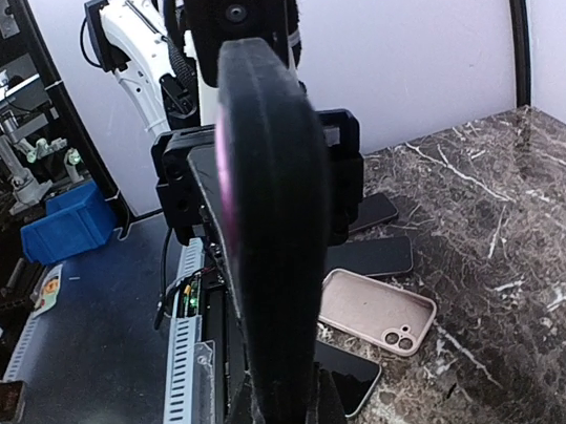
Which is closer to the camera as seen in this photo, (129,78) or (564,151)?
(129,78)

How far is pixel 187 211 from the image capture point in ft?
0.54

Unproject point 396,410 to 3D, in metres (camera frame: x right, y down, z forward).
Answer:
(0.113, 0.199, 0.310)

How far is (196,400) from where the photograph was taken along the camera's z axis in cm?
37.9

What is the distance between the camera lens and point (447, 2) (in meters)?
0.62

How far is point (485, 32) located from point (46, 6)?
93.4 centimetres

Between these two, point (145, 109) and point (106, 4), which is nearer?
point (106, 4)

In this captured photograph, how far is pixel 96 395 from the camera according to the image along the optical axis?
0.41 metres

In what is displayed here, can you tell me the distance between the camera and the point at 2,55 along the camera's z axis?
0.60 metres

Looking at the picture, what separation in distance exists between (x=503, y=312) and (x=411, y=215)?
222 millimetres

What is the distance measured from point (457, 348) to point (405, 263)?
139 mm

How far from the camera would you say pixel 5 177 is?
3.26 metres

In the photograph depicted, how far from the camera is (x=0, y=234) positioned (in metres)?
3.23

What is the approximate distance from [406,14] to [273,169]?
753 millimetres

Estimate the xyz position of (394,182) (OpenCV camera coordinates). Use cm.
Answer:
(19.9, -5.3, 62.2)

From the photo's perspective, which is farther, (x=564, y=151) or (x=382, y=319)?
(x=564, y=151)

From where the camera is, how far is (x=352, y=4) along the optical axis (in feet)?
2.00

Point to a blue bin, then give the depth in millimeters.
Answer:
(68,226), 694 millimeters
